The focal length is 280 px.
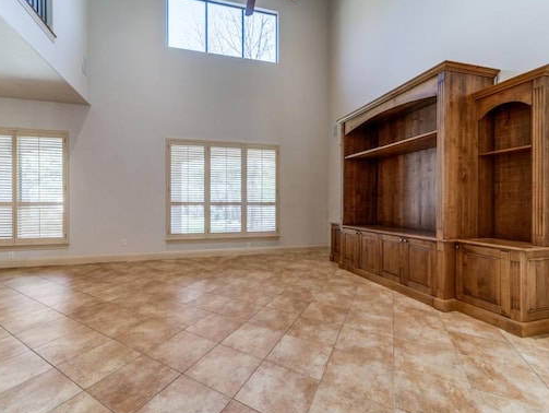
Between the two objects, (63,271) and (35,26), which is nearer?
(35,26)

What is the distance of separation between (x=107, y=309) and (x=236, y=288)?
5.14 ft

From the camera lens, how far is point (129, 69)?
5333 millimetres

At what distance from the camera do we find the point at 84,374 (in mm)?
1836

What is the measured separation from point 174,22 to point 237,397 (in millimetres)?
6609

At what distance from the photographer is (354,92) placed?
604cm

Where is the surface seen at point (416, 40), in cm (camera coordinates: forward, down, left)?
(455, -251, -211)

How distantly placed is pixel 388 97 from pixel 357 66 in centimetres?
225

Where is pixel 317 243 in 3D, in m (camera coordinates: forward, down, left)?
(6.78, 0.85, -0.95)

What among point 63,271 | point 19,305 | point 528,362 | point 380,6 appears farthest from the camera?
point 380,6

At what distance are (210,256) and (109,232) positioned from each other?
6.60 ft

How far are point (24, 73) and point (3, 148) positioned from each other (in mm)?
1750

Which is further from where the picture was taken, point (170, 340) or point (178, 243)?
point (178, 243)

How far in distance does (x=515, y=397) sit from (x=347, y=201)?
3.60m

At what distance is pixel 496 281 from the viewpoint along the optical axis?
2.92 m

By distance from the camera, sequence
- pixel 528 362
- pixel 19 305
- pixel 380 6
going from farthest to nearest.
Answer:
pixel 380 6
pixel 19 305
pixel 528 362

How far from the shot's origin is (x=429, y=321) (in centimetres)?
295

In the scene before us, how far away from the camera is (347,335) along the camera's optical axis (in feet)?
8.40

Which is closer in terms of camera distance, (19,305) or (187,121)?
(19,305)

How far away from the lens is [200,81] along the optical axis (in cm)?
584

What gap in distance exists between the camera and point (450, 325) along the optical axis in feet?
9.48

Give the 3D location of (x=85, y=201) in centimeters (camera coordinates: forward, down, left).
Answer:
(508, -10, 360)

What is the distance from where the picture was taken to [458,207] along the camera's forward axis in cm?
329
